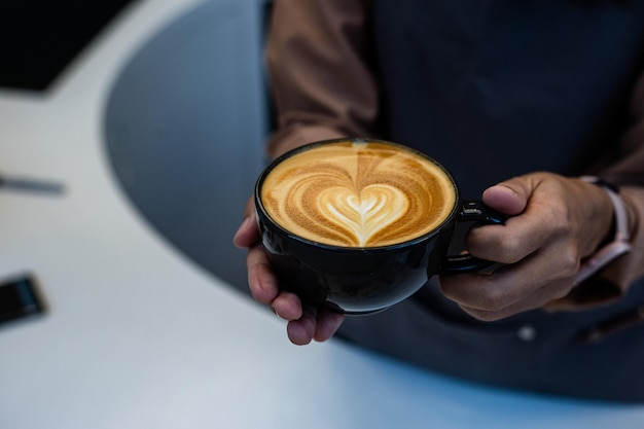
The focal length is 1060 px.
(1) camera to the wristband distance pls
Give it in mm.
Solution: The wristband has a depth from the camera of 687mm.
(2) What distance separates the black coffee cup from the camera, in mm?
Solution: The camera sees the black coffee cup at a depth of 534mm.
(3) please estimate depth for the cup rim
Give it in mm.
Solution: In camera coordinates, the cup rim has a depth of 532mm.
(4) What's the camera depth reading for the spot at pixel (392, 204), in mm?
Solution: The z-distance from the camera to the spot at pixel (392, 204) is 596mm.
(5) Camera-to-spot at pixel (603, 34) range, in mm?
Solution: The distance between the camera and the spot at pixel (603, 34) comes out to 784mm.
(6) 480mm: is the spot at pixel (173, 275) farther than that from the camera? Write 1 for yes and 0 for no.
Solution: 1
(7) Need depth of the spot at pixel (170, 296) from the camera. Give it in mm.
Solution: The spot at pixel (170, 296) has a depth from the camera of 789mm.
